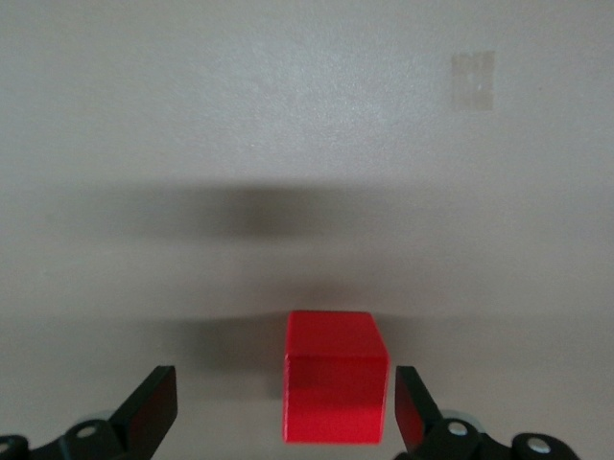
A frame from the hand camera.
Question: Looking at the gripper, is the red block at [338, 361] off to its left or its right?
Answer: Hmm, right.

